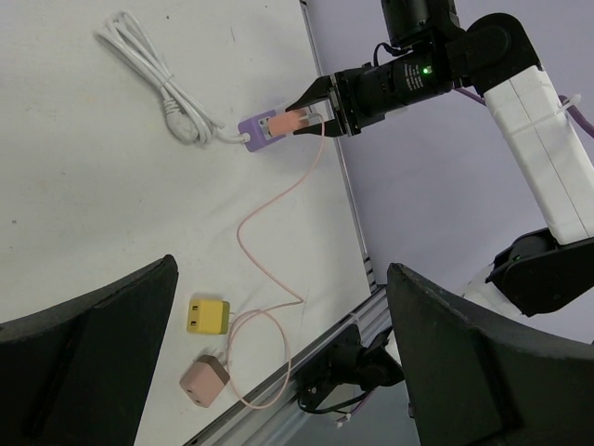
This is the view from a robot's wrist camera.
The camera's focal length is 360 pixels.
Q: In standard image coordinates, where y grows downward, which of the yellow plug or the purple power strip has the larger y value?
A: the yellow plug
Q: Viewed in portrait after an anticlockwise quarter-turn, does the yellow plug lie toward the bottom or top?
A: bottom
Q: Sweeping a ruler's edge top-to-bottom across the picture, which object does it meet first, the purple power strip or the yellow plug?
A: the purple power strip
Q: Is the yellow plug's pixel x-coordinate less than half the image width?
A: yes
